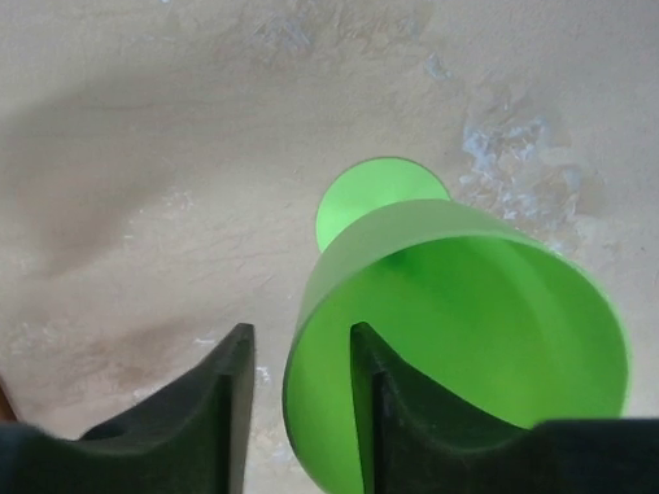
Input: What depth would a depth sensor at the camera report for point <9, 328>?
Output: around 298 mm
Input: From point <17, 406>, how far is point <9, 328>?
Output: around 57 mm
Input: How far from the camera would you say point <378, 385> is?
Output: around 101 mm
